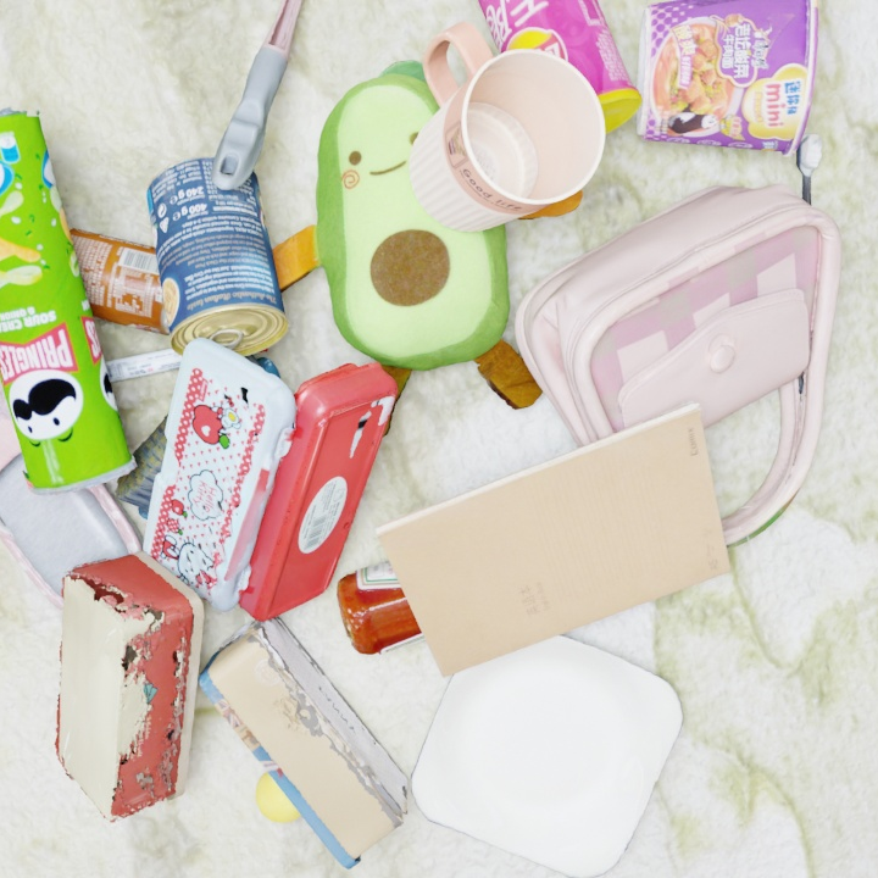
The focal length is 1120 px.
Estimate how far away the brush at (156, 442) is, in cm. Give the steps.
Opposite edges: (263, 354), (123, 502)
Actual size across the line of sight ≈ 14.2 cm
Apparent size = sqrt((263 - 123)^2 + (502 - 354)^2) = 204 px
Depth = focal length * actual size / apparent size = 1120 * 14.2 / 204 = 78.0 cm
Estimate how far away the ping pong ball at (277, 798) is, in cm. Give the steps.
Opposite edges: (259, 778), (293, 822)
Actual size across the line of sight ≈ 4.0 cm
Apparent size = sqrt((293 - 259)^2 + (822 - 778)^2) = 56 px
Depth = focal length * actual size / apparent size = 1120 * 4.0 / 56 = 80.0 cm
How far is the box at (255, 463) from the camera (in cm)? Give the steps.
Opposite edges: (319, 375), (265, 620)
Actual size across the line of sight ≈ 16.4 cm
Apparent size = sqrt((319 - 265)^2 + (620 - 375)^2) = 251 px
Depth = focal length * actual size / apparent size = 1120 * 16.4 / 251 = 73.2 cm
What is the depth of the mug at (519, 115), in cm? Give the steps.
Opposite edges: (466, 23), (466, 232)
Actual size across the line of sight ≈ 12.1 cm
Apparent size = 232 - 23 = 209 px
Depth = focal length * actual size / apparent size = 1120 * 12.1 / 209 = 64.8 cm
